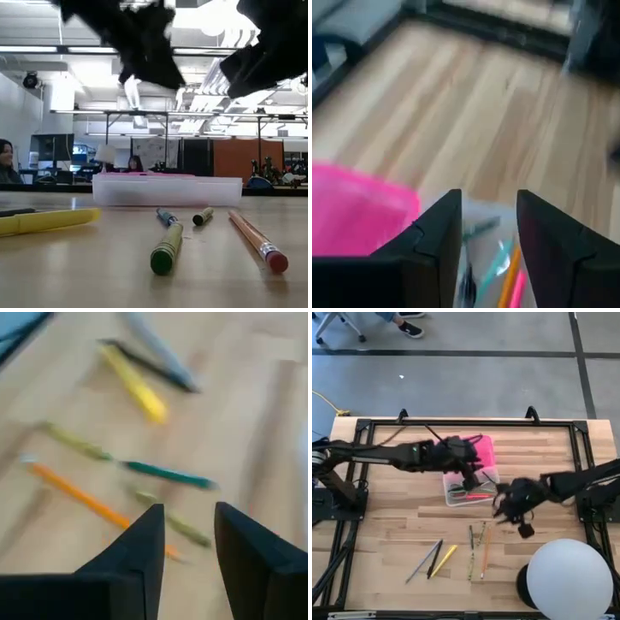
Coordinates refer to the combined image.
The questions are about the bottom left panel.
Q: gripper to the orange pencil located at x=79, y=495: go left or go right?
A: Left
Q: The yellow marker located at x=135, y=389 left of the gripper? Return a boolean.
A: True
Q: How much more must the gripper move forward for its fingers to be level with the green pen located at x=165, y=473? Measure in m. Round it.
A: 0.14 m
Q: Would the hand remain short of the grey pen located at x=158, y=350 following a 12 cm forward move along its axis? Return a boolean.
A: True
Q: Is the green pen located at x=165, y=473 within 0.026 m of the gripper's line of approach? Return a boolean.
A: False
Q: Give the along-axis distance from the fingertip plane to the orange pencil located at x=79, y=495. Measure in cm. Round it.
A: 13 cm
